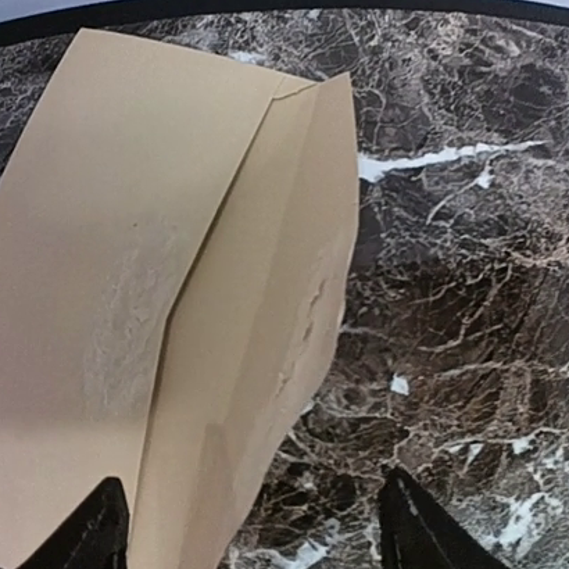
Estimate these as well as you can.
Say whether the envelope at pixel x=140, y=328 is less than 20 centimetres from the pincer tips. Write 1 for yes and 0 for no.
1
